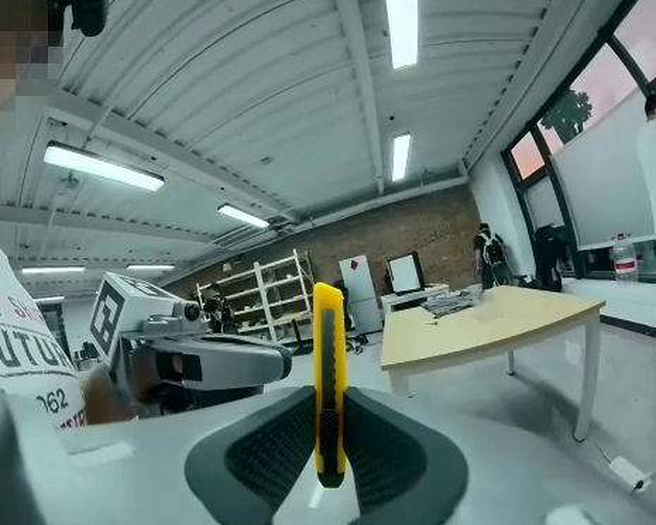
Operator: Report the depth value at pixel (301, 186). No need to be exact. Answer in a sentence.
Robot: The depth of pixel (301, 186) is 3.8 m.
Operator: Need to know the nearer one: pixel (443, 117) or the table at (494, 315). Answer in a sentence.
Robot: Looking at pixel (443, 117) and the table at (494, 315), what sits nearer the lens is the table at (494, 315).
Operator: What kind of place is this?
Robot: An indoor workshop or lab-like room
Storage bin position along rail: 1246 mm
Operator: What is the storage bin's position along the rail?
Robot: The storage bin's position along the rail is 1246 mm.
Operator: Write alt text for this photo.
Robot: A gripper holds a yellow utility knife upright in a large room with a pale wooden table and shelves behind.
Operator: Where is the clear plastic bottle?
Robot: On the ledge by the window
